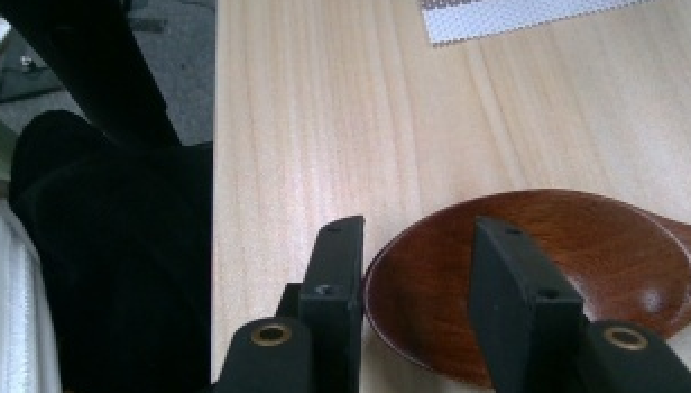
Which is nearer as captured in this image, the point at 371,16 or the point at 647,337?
the point at 647,337

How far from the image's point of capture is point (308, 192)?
13.5cm

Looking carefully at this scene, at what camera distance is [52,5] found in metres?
0.308

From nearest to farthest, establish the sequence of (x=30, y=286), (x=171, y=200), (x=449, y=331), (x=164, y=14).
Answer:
(x=449, y=331), (x=30, y=286), (x=171, y=200), (x=164, y=14)

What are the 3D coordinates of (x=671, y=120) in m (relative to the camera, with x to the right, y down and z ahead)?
(0.085, -0.020, 0.123)

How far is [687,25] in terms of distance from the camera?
135 millimetres

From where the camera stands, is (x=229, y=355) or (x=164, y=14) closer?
(x=229, y=355)

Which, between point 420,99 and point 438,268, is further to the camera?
point 420,99

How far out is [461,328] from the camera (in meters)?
0.088

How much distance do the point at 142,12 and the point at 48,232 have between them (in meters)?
1.115

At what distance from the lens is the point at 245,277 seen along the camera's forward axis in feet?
0.418

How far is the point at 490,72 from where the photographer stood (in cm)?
14.1

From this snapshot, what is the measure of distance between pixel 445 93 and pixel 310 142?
0.136ft

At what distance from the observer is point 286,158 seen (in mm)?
142

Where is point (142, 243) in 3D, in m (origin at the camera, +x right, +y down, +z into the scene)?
(-0.091, 0.021, 0.223)

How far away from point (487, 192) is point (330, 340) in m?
0.072

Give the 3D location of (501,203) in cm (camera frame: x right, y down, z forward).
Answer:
(3.1, 0.1, 9.6)

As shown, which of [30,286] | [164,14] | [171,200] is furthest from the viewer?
[164,14]

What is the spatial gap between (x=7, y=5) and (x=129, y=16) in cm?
97.8

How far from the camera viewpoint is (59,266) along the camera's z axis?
0.691ft

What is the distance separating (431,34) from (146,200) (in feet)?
0.509

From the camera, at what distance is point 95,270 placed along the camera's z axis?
0.698ft
